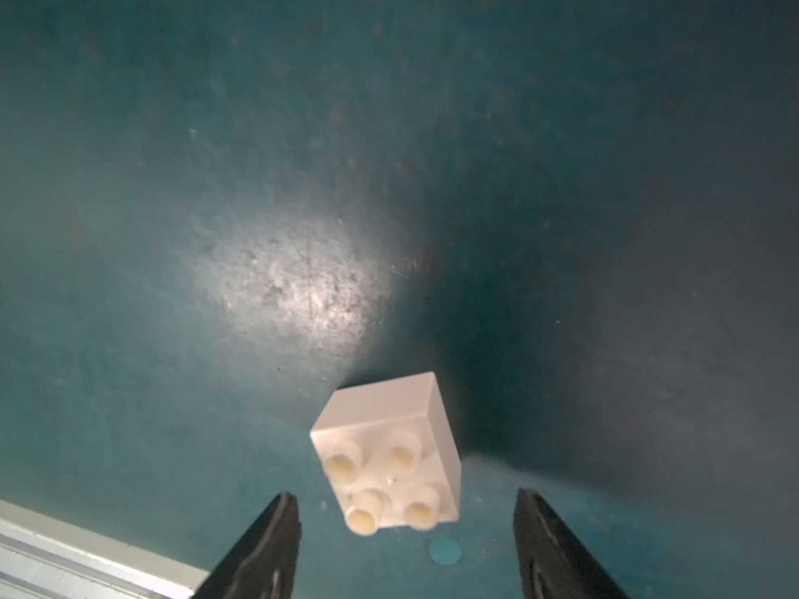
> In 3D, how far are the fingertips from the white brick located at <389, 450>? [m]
0.020 m
